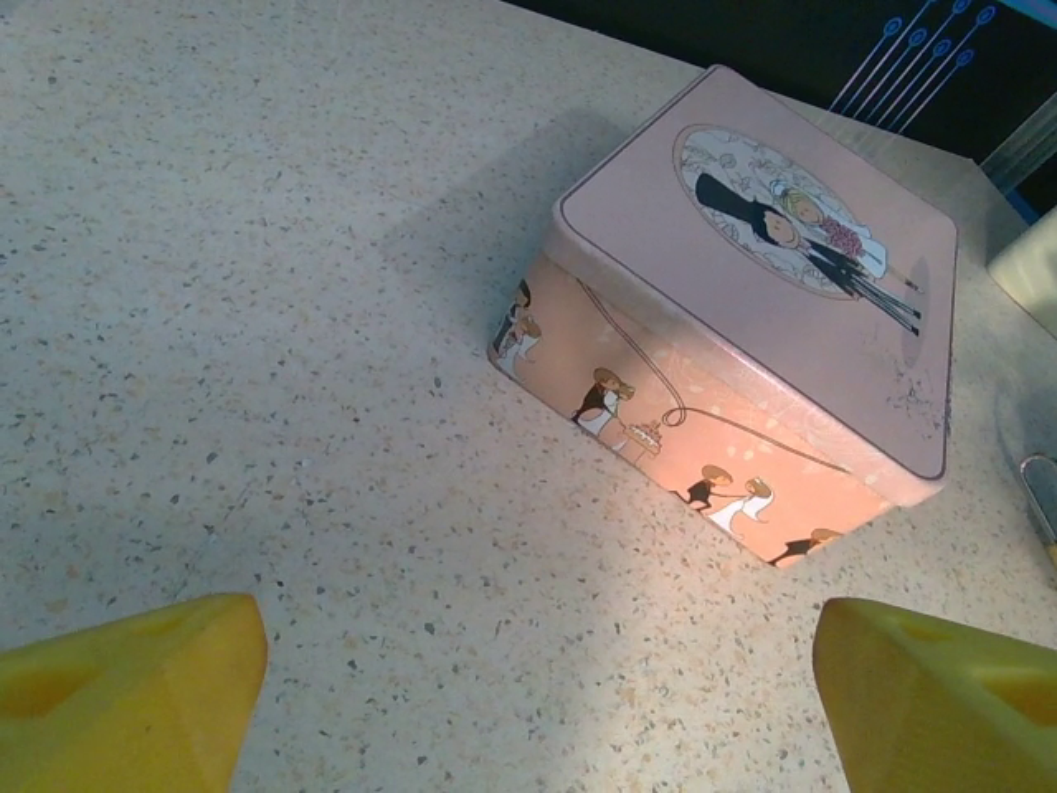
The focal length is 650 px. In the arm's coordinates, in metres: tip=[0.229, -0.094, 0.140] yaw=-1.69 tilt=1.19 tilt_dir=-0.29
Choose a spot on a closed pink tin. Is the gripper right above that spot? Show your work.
Closed pink tin: pixel (777, 281)
Spot straight below the gripper: (367, 769)
Offset right in the image ~ 0.123 m
Offset up in the image ~ 0.174 m
Image right, in the arm's axes = (cos(yaw), sin(yaw)) = (cos(-1.69), sin(-1.69)) = (-0.119, -0.993)
Image up, in the arm's axes = (-sin(yaw), cos(yaw)) = (0.993, -0.119)
Move = offset right * image right + offset up * image up = 0.123 * (-0.119, -0.993) + 0.174 * (0.993, -0.119) = (0.158, -0.143) m
Goal = tip + move = (0.229, -0.094) + (0.158, -0.143) = (0.387, -0.237) m
Distance to move = sqrt(0.158**2 + (-0.143)**2) = 0.213 m
Lined up (within 0.02 m)? 0.213 >= 0.02, so no
